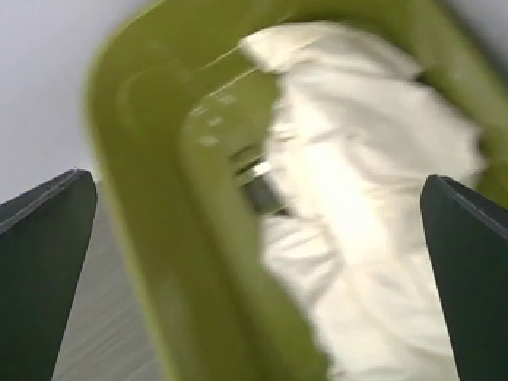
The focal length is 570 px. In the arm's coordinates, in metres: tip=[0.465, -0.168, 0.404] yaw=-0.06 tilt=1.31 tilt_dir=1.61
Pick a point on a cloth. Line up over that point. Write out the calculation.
Cloth: at (358, 137)
Where the gripper would land: (403, 305)
Error right in the image ~ -0.024 m
Error up in the image ~ 0.131 m
Image right, in the arm's axes = (cos(yaw), sin(yaw)) = (cos(-0.06), sin(-0.06)) = (0.998, -0.060)
Image up, in the arm's axes = (-sin(yaw), cos(yaw)) = (0.060, 0.998)
Move = error right * image right + error up * image up = -0.024 * (0.998, -0.060) + 0.131 * (0.060, 0.998) = (-0.016, 0.132) m
Goal = tip + move = (0.465, -0.168) + (-0.016, 0.132) = (0.449, -0.036) m
Length of the move = sqrt((-0.016)**2 + 0.132**2) = 0.133 m
Already lined up (within 0.02 m)? 0.133 >= 0.02, so no
